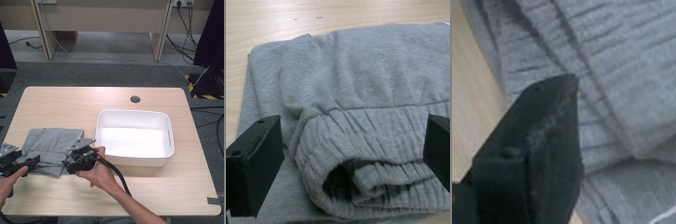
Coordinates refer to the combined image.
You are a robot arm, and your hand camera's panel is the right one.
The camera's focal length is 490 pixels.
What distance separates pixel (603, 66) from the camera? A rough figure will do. 17 cm
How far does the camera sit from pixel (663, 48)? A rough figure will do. 16 cm
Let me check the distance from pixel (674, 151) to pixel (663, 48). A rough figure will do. 4 cm
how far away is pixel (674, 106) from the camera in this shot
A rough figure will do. 15 cm
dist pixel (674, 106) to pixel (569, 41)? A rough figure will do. 5 cm
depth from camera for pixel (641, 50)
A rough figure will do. 17 cm
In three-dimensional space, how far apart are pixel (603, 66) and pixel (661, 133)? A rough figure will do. 3 cm
